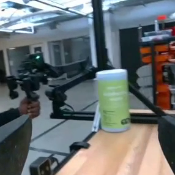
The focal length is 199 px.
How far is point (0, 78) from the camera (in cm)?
554.1
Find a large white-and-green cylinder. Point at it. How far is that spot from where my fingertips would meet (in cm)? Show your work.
Where the fingertips would meet: at (93, 122), depth ≈ 10.9 cm
Large white-and-green cylinder: at (113, 107), depth ≈ 66.6 cm
Forward = object depth - fingertip depth = 66.6 - 10.9 = 55.7 cm
Right of the fingertips ≈ 12.1 cm
Down from the fingertips ≈ 4.3 cm
Straight-line distance = sqrt(forward^2 + right^2 + down^2) = sqrt(55.7^2 + 12.1^2 + 4.3^2) = 57.2 cm
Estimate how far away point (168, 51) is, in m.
2.281
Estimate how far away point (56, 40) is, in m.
5.434
